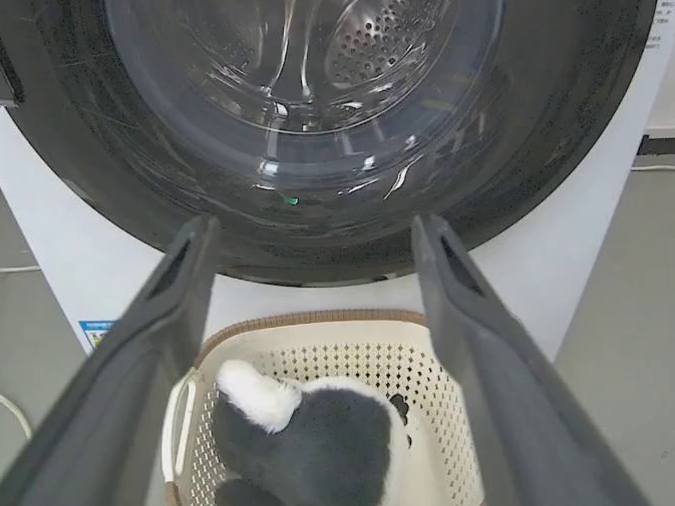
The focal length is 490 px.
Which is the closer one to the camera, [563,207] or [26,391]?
[563,207]

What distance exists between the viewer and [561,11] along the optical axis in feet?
1.09

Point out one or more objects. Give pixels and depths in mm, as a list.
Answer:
- steel drum (381, 24): 398 mm

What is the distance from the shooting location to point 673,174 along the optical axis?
1.01 meters

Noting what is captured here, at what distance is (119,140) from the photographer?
40.4 cm

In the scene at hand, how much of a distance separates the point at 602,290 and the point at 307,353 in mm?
503

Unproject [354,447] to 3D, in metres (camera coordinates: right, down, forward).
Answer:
(0.014, 0.188, 0.493)

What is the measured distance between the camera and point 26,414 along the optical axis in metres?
0.66

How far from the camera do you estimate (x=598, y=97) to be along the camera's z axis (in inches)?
14.13

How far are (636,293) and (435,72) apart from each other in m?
0.58

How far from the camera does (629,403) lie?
25.60 inches

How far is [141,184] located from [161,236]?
53 mm

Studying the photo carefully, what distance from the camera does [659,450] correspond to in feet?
1.98

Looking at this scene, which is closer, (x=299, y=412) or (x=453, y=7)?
(x=453, y=7)

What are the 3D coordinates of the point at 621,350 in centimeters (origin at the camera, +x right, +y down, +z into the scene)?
(39.7, 13.7, 70.8)

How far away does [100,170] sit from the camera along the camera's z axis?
410 millimetres

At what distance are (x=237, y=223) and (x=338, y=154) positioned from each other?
0.12 metres

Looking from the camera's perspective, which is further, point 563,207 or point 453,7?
point 563,207
